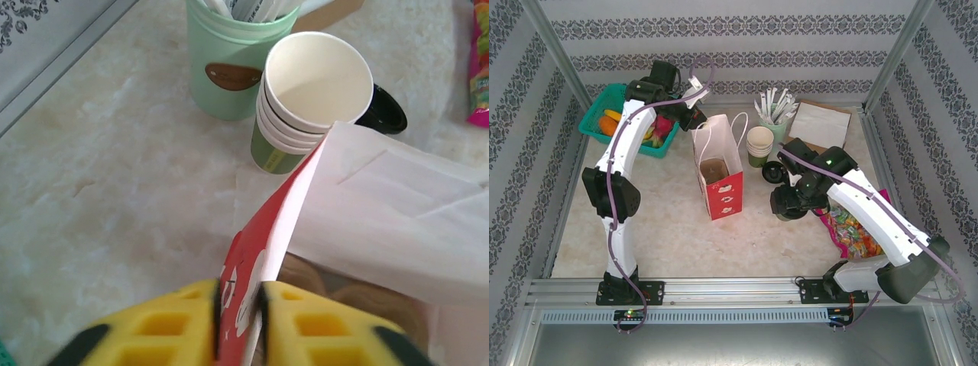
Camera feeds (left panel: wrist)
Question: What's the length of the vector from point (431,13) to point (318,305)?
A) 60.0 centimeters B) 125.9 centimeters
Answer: A

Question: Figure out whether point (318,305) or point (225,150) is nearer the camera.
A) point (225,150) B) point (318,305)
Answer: B

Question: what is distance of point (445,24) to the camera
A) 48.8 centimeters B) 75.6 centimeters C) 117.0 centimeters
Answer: A

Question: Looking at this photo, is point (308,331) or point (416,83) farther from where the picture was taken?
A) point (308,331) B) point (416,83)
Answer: B

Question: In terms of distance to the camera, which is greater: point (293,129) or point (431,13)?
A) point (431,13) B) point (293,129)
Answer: A

